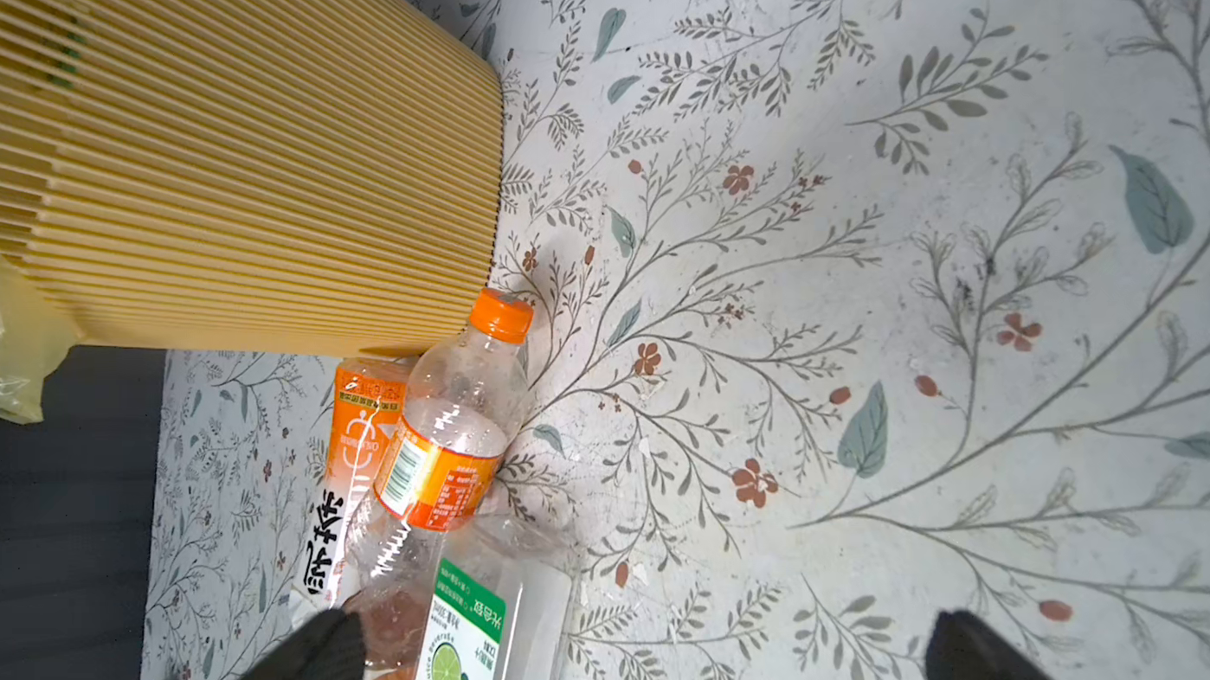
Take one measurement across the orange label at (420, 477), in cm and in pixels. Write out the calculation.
Actual size ≈ 5.1 cm
Edge pixels: (382, 462), (479, 501)
Apparent size = sqrt((479 - 382)^2 + (501 - 462)^2) = 105 px
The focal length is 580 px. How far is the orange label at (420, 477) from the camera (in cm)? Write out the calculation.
Distance = focal length * actual size / apparent size = 580 * 5.1 / 105 = 28.2 cm
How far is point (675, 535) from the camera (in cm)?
25.8
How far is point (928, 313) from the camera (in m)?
0.210
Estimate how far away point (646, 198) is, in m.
0.300
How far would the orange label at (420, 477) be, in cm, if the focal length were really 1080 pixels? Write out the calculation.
Distance = focal length * actual size / apparent size = 1080 * 5.1 / 105 = 52.5 cm
